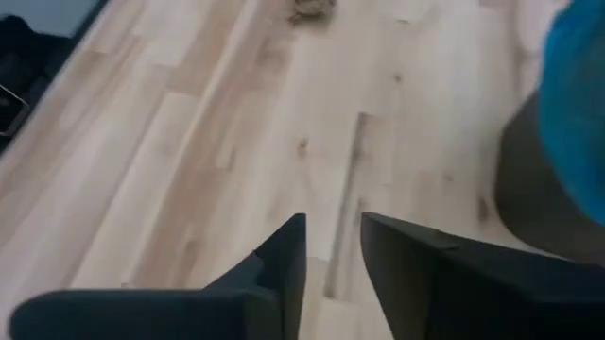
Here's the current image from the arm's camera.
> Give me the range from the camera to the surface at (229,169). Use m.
0.32 meters.
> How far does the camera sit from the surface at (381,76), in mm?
366 millimeters.
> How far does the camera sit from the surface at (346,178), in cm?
31 centimeters.
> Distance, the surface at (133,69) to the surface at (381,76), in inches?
12 inches.
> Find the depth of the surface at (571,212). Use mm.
219 millimeters.
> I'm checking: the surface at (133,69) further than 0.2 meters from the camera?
Yes.
